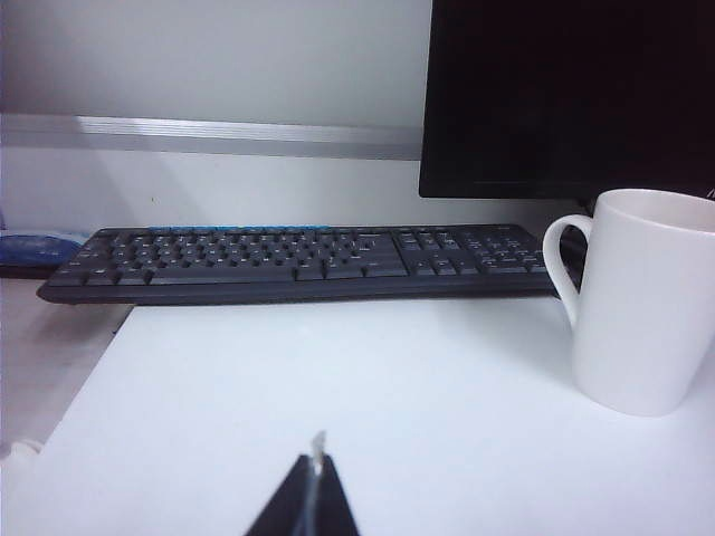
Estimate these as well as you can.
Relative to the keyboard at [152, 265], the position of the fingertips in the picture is lower.
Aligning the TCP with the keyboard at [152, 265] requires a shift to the left.
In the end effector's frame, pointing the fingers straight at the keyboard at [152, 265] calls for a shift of 16.8 cm to the left and 11.8 cm down.
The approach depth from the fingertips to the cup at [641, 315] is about 17.4 cm.
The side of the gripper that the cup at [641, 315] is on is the right.
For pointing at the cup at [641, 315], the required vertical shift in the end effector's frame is down.
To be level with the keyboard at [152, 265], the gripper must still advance 29.8 cm.
